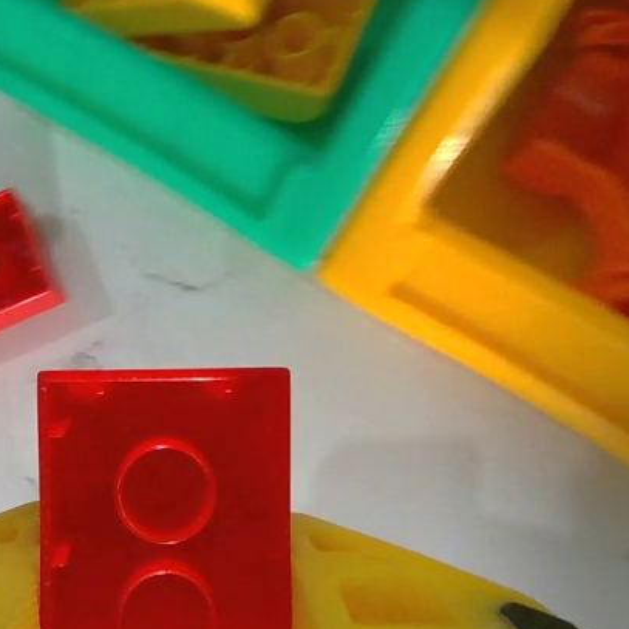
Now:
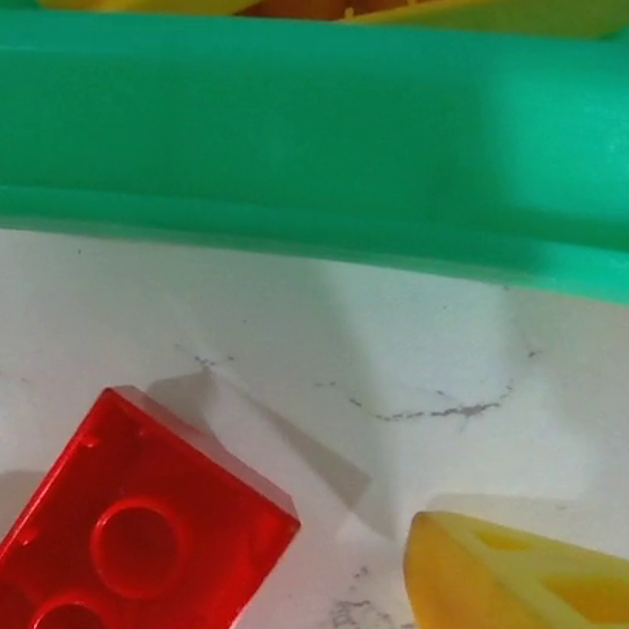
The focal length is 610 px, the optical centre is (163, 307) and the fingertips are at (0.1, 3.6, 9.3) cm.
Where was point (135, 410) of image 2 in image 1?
[15, 202]
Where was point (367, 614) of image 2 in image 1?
[90, 363]
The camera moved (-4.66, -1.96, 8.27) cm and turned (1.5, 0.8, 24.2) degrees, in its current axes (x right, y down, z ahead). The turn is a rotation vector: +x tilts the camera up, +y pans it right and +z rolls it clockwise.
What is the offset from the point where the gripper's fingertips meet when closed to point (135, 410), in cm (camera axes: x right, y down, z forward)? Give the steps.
Same point in image 1: (15, 202)
Lens distortion: small
With the camera's turn undone = (15, 202) rotated by (-1.5, -0.8, -24.2) degrees = (-20, 289)
Parallax in x = -20 − 135 = -155 px
Pixels from centre = -20 − 163 = -183 px
Depth = (focal length × move right − pixels from centre × move ahead) ÷ parallax = (610 × (-4.66) − (-183) × 8.27) ÷ (-155) = (-2842.6 − (-1513.41)) ÷ (-155) = -1329.19 ÷ (-155) = 8.6 cm
Right of the camera = (x − centre x) × depth ÷ focal length = (135 − 163) × 8.6 ÷ 610 = -0.4 cm
Down from the camera = (y − centre y) × depth ÷ focal length = (410 − 307) × 8.6 ÷ 610 = 1.5 cm
From the fingertips = (right, down, depth) − fingertips = (-0.4, 1.5, 8.6) − (0.1, 3.6, 9.3) = (-0.5, -2.1, -0.7) cm
Is that point where the fingertips would close? no
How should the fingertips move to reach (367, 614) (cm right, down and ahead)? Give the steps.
Same point in image 1: (90, 363)
Lens distortion: small
With the camera's turn undone = (90, 363) rotated by (-1.5, -0.8, -24.2) degrees = (114, 406)
Parallax in x = 114 − 367 = -253 px
Pixels from centre = 114 − 163 = -49 px
Depth = (focal length × move right − pixels from centre × move ahead) ÷ parallax = (610 × (-4.66) − (-49) × 8.27) ÷ (-253) = (-2842.6 − (-405.23)) ÷ (-253) = -2437.37 ÷ (-253) = 9.6 cm
Right of the camera = (x − centre x) × depth ÷ focal length = (367 − 163) × 9.6 ÷ 610 = 3.2 cm
Down from the camera = (y − centre y) × depth ÷ focal length = (614 − 307) × 9.6 ÷ 610 = 4.8 cm
From the fingertips = (right, down, depth) − fingertips = (3.2, 4.8, 9.6) − (0.1, 3.6, 9.3) = (3.1, 1.2, 0.3) cm
Is that point where the fingertips would close? maybe
